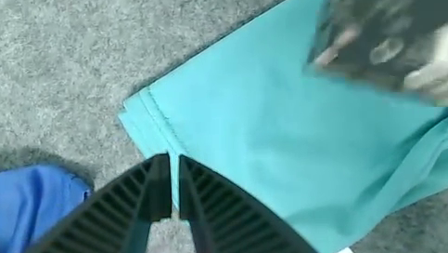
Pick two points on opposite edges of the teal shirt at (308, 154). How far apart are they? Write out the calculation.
Physical span ≈ 14.3 cm
Edges: (232, 32), (360, 237)
Span in the image = √((360 - 232)² + (237 - 32)²) = 242 px
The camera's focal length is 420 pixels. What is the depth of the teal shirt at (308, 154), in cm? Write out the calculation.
Depth = focal length · physical span / span in the image = 420 · 14.3 / 242 = 24.8 cm
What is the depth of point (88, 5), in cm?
27.2
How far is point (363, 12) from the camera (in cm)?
10.8
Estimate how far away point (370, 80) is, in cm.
10.7
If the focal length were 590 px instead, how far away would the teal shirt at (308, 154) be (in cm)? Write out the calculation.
Depth = focal length · physical span / span in the image = 590 · 14.3 / 242 = 34.9 cm
